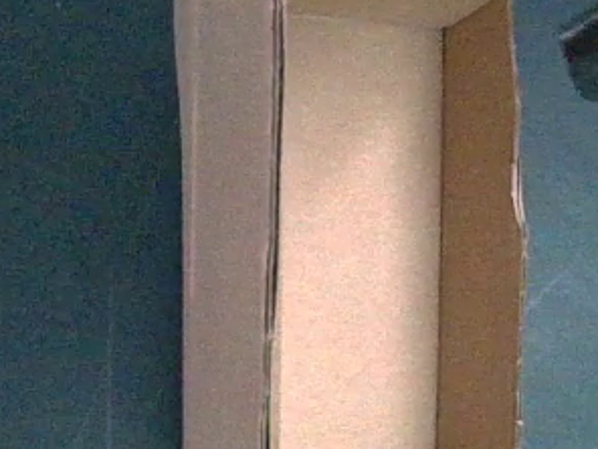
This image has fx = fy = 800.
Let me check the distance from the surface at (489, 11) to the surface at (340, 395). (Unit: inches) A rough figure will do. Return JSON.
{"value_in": 5}

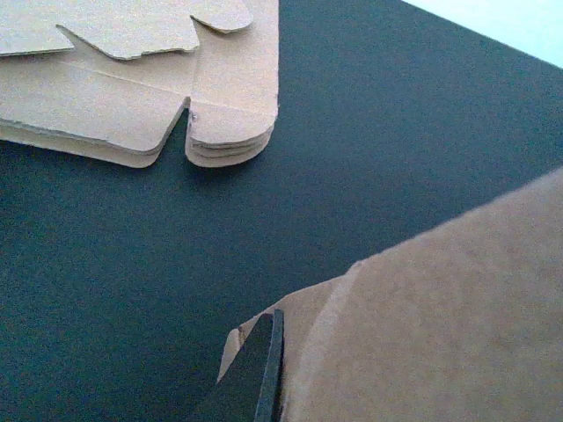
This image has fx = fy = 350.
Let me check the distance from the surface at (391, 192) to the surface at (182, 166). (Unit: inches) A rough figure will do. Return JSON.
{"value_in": 6}

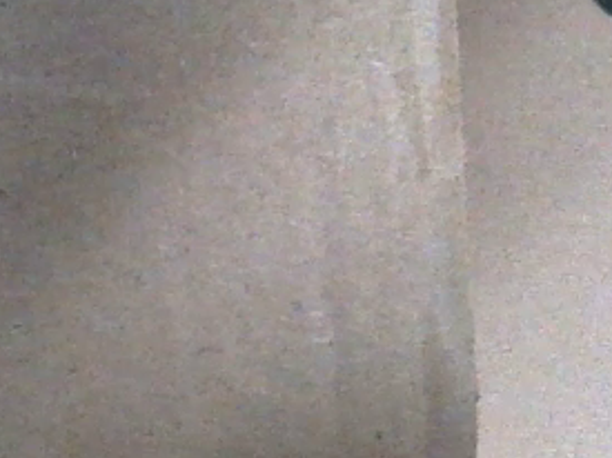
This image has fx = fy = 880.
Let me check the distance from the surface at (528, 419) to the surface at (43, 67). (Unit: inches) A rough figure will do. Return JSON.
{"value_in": 5}

